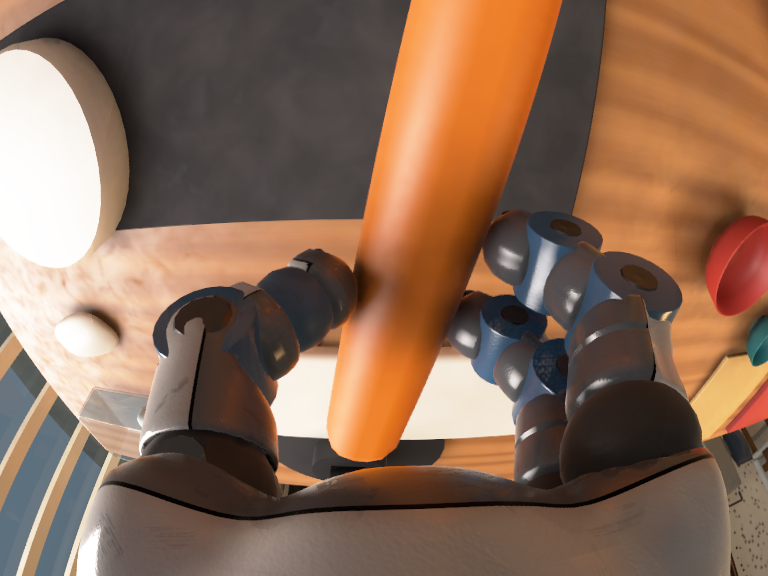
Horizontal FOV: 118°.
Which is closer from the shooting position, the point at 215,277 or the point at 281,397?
the point at 215,277

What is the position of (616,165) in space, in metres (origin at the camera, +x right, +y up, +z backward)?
(0.190, 0.100, -0.252)

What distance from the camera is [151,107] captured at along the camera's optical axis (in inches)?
8.59

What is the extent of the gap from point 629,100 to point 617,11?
71 millimetres

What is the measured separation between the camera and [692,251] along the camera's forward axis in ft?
0.975

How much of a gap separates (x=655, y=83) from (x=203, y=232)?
0.396 m

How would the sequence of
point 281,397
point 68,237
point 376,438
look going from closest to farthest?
point 376,438
point 68,237
point 281,397

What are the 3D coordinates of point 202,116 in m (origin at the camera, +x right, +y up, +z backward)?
(-0.131, 0.124, -0.227)

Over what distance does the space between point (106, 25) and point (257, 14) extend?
128mm

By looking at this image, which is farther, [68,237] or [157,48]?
[68,237]

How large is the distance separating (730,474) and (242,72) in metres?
3.563

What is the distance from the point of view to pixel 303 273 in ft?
0.318

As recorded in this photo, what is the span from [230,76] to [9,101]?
0.657 feet

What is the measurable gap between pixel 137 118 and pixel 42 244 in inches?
6.26

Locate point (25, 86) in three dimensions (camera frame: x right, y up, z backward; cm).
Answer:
(-27.4, 15.4, -15.7)

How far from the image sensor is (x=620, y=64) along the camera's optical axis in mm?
202

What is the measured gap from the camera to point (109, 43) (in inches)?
7.17

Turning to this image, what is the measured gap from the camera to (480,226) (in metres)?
0.090

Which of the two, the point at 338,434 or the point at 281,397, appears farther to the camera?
the point at 281,397

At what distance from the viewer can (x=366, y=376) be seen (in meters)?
0.119

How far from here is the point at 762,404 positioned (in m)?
0.498

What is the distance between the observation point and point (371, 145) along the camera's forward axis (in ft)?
0.803

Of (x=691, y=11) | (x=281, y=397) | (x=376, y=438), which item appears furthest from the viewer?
(x=281, y=397)
